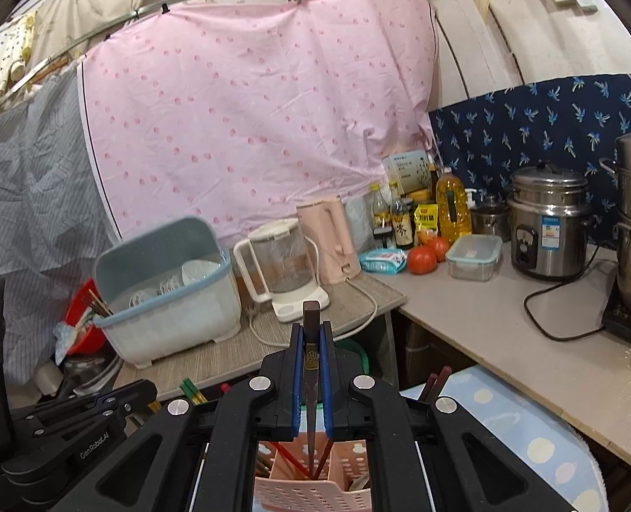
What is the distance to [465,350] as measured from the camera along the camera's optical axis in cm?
41.3

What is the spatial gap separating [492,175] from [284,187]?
2.589ft

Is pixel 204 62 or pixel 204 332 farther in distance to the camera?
pixel 204 62

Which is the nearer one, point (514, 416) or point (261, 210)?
point (514, 416)

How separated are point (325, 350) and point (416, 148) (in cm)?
115.0

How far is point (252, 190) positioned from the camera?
2.654ft

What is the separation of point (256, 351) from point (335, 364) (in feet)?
1.668

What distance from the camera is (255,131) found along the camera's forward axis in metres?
0.762

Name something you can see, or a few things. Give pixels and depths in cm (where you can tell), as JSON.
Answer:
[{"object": "rice cooker", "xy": [547, 227]}, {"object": "pale counter", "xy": [515, 342], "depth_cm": 36.6}, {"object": "pink spotted sheet", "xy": [251, 121], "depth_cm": 74.8}]

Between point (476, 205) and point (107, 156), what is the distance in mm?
1278

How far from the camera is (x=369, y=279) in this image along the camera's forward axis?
0.731 metres

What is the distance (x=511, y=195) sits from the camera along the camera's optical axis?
53.4cm

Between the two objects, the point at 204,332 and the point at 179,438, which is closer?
the point at 179,438

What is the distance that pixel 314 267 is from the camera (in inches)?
30.19

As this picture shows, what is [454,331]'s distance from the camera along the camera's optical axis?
0.467 metres

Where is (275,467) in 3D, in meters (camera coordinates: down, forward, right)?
(0.236, 0.224, -0.044)

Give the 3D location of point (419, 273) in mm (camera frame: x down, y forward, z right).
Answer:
(49, 730, 304)

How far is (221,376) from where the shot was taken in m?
0.488
